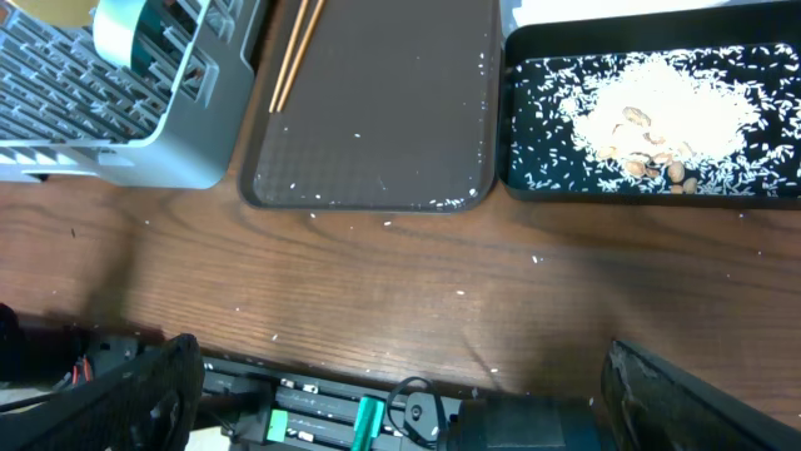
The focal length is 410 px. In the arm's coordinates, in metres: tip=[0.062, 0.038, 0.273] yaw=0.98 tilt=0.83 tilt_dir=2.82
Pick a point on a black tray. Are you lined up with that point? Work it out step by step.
Black tray: pixel (588, 45)
Going straight down, the gripper lands at: (492, 377)
Gap right in the image ≈ 0.124 m
Gap up in the image ≈ 0.317 m
Image right, in the arm's axes = (cos(yaw), sin(yaw)) = (cos(0.98), sin(0.98)) = (0.557, 0.830)
Image up, in the arm's axes = (-sin(yaw), cos(yaw)) = (-0.830, 0.557)
Move = gap right · image right + gap up · image up = 0.124 · (0.557, 0.830) + 0.317 · (-0.830, 0.557) = (-0.194, 0.279) m
Target = tip + move = (0.062, 0.038) + (-0.194, 0.279) = (-0.132, 0.317) m
Distance to move = √((-0.194)² + 0.279²) = 0.340 m
Lined up (within 0.02 m)? 0.340 ≥ 0.02, so no
